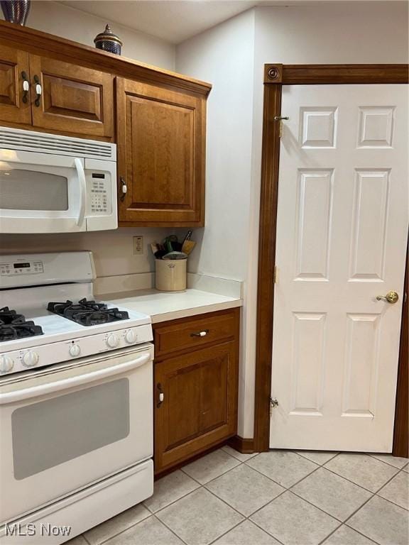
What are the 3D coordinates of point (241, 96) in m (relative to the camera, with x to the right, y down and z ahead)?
(0.20, -0.97, 2.26)

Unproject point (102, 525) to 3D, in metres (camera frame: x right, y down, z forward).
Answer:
(-0.46, 1.15, 1.85)

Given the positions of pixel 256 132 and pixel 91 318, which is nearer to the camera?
pixel 91 318

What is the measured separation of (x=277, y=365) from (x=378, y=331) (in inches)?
23.7

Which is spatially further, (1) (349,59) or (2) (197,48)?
(2) (197,48)

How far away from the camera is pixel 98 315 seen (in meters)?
1.83

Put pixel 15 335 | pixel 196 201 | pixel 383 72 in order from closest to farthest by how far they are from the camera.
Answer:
pixel 15 335
pixel 383 72
pixel 196 201

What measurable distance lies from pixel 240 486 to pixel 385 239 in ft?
5.02

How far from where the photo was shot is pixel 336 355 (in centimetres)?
235

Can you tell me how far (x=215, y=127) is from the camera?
244 centimetres

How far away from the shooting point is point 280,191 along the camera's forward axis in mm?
2246

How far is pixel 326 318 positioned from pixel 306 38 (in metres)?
1.51

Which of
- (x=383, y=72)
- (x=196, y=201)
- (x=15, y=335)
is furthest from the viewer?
(x=196, y=201)

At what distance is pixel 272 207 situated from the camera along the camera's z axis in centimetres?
226

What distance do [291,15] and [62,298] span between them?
189 cm

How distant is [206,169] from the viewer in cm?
252

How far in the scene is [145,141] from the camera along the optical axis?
2.21 metres

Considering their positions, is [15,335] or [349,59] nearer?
[15,335]

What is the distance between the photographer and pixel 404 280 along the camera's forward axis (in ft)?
7.42

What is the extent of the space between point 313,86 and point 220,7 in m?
0.65

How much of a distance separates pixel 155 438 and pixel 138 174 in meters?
1.38

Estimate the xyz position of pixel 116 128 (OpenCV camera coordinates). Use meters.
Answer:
(-0.45, -0.74, 2.08)

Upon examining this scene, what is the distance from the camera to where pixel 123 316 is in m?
1.88
